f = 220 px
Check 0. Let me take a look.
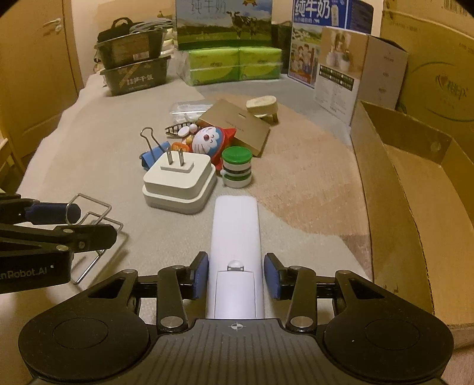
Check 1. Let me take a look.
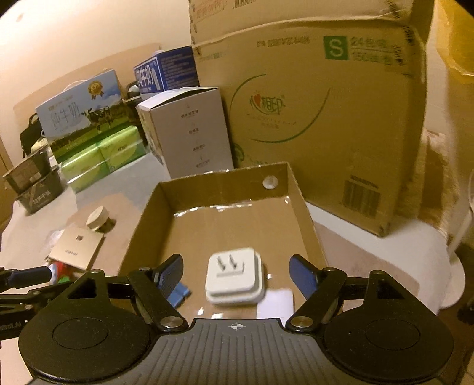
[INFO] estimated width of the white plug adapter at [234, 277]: 6.3 cm
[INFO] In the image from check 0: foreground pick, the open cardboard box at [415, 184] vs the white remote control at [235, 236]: The white remote control
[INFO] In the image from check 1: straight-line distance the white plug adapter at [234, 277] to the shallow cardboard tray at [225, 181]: 16.6 cm
